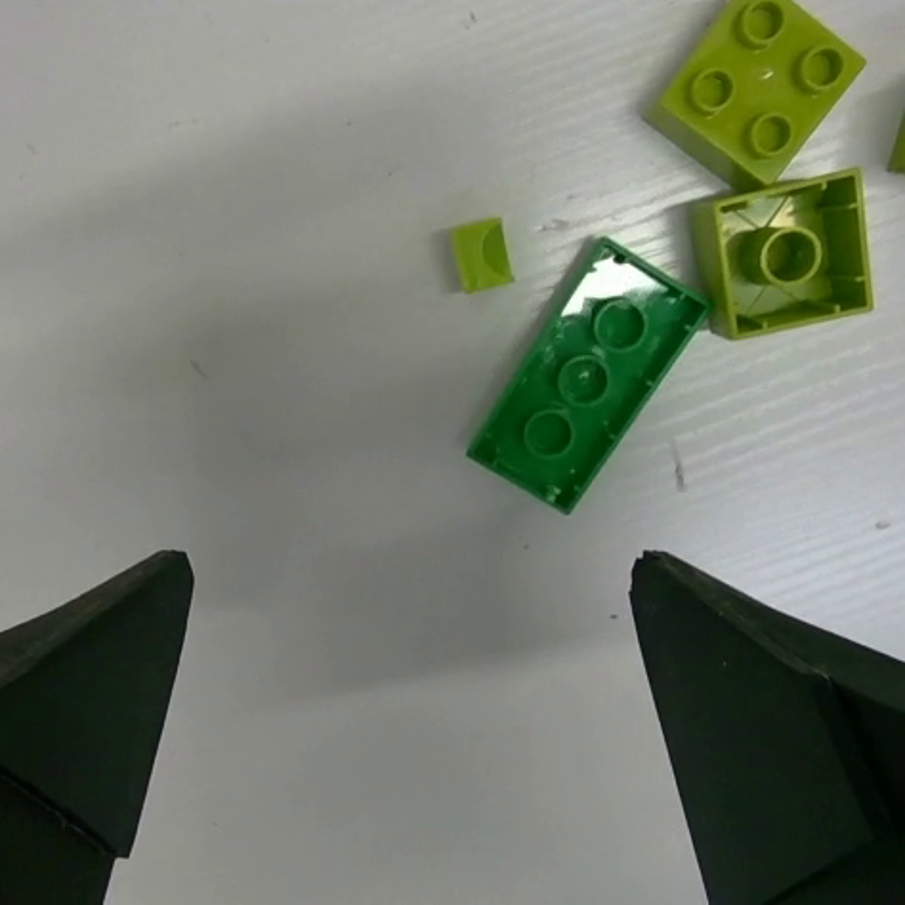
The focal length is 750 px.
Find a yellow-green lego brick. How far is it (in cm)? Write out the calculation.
Position in the image: (766, 73)
Edges: (700, 46), (813, 131)
Size in pixels = sqrt((813 - 700)^2 + (131 - 46)^2) = 141 px
True size: about 3.1 cm
Depth = focal length * true size / size in pixels = 750 * 3.1 / 141 = 16.5 cm
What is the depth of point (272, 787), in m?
0.24
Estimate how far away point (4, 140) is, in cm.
19.6
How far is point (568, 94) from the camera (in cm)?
18.3
